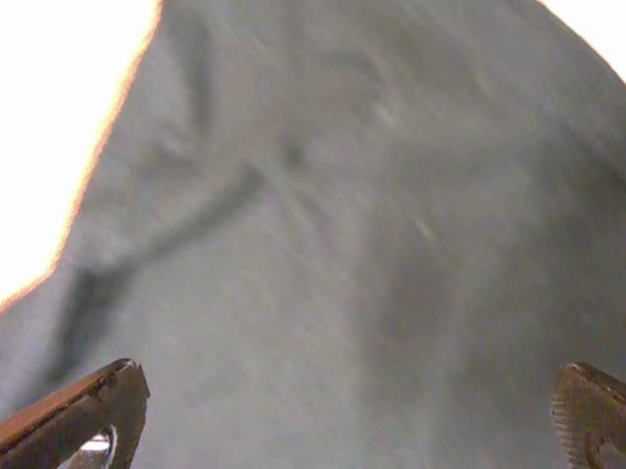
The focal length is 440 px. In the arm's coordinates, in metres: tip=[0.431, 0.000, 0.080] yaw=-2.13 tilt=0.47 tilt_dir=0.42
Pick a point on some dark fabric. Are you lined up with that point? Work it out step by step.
Dark fabric: at (402, 218)
Where the gripper would land: (436, 277)
Error right in the picture ≈ -0.015 m
Error up in the picture ≈ 0.022 m
Picture right, in the arm's axes = (cos(yaw), sin(yaw)) = (cos(-2.13), sin(-2.13)) = (-0.531, -0.848)
Picture up, in the arm's axes = (-sin(yaw), cos(yaw)) = (0.848, -0.531)
Move = error right · picture right + error up · picture up = -0.015 · (-0.531, -0.848) + 0.022 · (0.848, -0.531) = (0.027, 0.001) m
Target = tip + move = (0.431, 0.000) + (0.027, 0.001) = (0.458, 0.001) m
Length of the move = √(0.027² + 0.001²) = 0.027 m
Lined up (within 0.02 m)? 0.027 ≥ 0.02, so no
